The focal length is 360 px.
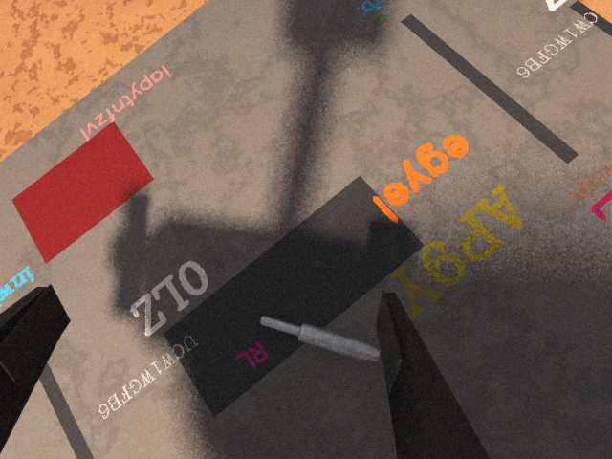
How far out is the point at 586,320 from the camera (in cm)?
13.8

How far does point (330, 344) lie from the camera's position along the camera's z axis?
0.469ft

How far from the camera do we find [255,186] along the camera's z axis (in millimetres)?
172

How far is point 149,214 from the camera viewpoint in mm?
178

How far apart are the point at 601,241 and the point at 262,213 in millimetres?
142

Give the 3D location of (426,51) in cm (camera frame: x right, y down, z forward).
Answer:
(5.9, -8.8, 17.6)

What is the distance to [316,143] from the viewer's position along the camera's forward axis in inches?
6.81

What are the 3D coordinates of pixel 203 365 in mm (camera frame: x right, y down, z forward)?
(-45, 59, 156)

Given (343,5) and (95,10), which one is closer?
(343,5)

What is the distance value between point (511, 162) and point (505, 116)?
22 mm

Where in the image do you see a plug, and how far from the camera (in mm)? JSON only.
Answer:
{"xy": [326, 339], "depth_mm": 144}

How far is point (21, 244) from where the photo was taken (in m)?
0.185

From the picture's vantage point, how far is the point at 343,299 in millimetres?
154

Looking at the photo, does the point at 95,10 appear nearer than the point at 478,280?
No

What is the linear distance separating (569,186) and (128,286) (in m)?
0.201

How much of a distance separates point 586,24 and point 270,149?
159 mm

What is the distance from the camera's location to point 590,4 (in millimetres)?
169

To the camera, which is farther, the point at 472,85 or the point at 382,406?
the point at 472,85
